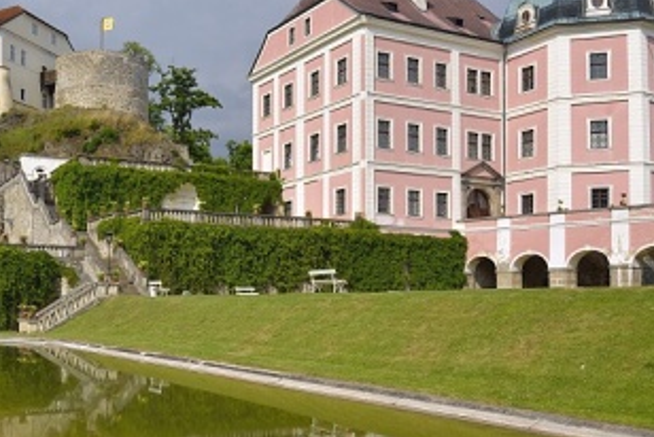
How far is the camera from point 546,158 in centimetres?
4370

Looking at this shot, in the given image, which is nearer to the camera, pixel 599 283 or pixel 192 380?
pixel 192 380

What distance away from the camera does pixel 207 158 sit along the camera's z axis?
65.5 metres

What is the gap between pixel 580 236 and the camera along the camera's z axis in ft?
120

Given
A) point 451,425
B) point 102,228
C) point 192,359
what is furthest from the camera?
point 102,228

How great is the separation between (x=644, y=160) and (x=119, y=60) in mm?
42803

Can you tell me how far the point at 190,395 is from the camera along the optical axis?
48.7 ft

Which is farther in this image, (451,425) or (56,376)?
(56,376)

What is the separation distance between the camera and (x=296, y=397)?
48.2ft

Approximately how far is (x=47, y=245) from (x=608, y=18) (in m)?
31.7

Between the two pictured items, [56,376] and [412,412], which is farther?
[56,376]

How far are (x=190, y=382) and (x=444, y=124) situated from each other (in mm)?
30838

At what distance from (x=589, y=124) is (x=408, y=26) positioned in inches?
425

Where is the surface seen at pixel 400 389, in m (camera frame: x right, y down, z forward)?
(1.35, 3.37, 14.70)

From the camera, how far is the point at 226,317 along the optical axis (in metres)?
25.5

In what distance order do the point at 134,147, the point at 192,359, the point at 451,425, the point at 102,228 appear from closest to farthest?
1. the point at 451,425
2. the point at 192,359
3. the point at 102,228
4. the point at 134,147

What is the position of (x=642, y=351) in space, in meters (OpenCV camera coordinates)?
(5.48, 2.47, 14.49)

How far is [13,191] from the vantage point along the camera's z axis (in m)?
43.5

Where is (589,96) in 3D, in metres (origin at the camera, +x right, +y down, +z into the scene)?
(13.19, -6.13, 43.56)

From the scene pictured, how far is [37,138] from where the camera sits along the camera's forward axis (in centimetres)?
5763

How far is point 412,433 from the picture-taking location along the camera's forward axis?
11263mm

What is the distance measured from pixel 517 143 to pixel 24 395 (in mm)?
36384

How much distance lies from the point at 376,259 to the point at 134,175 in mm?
13499
